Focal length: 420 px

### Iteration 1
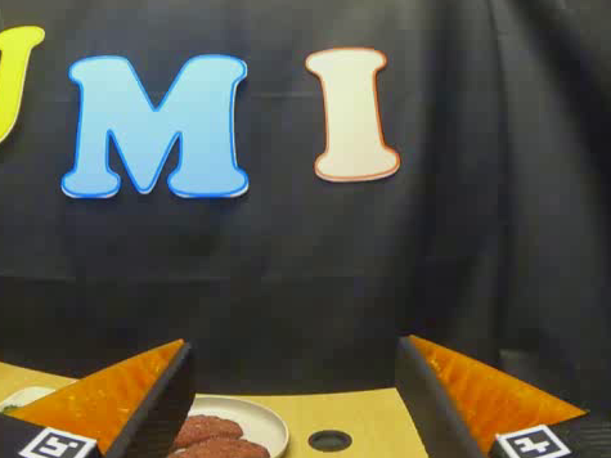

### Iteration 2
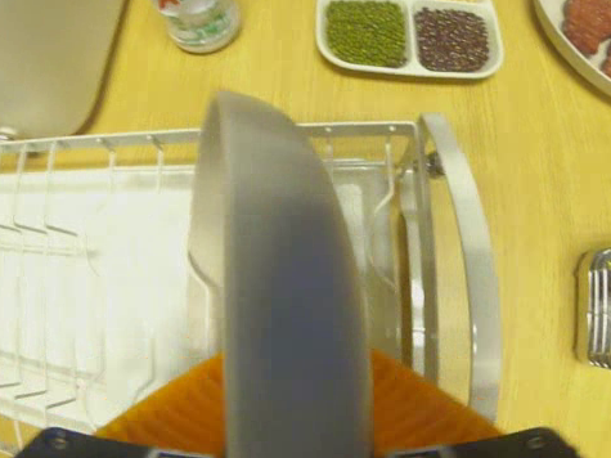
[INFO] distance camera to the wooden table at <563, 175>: 28.2 cm.
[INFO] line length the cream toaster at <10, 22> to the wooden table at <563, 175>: 40.6 cm.
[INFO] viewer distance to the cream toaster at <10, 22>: 17.7 cm.
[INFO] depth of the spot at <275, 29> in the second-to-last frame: 72.6 cm.
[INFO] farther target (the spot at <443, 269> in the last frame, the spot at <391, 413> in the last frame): The spot at <443, 269> in the last frame.
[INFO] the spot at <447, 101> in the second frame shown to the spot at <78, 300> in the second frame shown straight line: 32.8 cm.
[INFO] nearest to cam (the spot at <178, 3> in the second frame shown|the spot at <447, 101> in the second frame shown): The spot at <178, 3> in the second frame shown.
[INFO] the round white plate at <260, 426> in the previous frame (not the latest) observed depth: 50.7 cm.
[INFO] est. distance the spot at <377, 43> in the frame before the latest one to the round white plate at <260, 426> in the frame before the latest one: 80.7 cm.
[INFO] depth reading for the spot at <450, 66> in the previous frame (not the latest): 78.1 cm.
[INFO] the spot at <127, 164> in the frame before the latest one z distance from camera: 69.4 cm.
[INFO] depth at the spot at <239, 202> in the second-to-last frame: 73.8 cm.
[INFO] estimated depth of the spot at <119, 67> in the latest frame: 32.1 cm.
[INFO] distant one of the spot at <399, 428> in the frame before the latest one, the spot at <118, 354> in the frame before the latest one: The spot at <118, 354> in the frame before the latest one.
